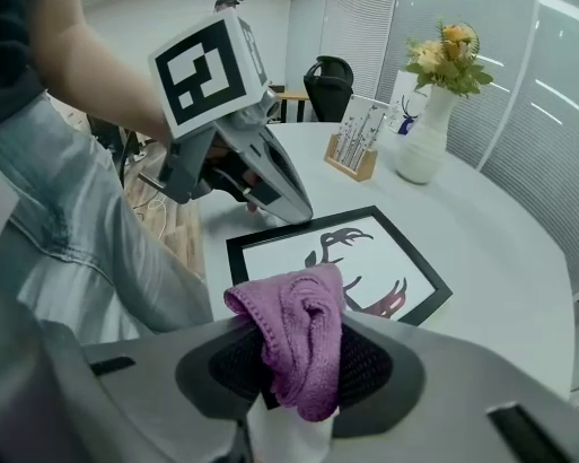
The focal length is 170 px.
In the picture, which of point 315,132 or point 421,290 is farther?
point 315,132

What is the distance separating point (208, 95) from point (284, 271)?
15.0cm

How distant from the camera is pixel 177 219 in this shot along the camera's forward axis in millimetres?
1225

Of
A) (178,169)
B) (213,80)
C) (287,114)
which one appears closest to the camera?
(213,80)

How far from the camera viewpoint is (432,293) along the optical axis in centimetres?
13.9

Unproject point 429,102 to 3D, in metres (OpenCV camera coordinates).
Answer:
(0.261, -0.248, 0.214)

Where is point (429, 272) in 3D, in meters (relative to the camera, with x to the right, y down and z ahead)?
(0.155, 0.047, 0.152)

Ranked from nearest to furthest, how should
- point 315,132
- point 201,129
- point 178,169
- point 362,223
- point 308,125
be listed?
point 201,129
point 178,169
point 362,223
point 315,132
point 308,125

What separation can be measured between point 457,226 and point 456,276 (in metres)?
0.123

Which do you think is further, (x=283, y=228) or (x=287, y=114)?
(x=287, y=114)

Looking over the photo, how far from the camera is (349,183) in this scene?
0.287 metres

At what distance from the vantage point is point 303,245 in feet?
0.598

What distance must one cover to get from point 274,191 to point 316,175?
0.173 metres

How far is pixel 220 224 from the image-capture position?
207mm

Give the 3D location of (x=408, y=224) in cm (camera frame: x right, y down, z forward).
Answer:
(17.5, -1.1, 21.9)

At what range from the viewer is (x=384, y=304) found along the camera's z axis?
0.137 meters

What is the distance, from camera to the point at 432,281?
145 millimetres

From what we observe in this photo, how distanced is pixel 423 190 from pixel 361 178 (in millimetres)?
146

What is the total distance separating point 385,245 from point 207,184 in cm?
21.2

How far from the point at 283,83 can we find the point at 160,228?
2.991 meters

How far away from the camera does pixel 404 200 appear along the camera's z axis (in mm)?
260

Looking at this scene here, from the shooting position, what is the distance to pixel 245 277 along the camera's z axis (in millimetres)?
152

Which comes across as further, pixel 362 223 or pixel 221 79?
pixel 362 223
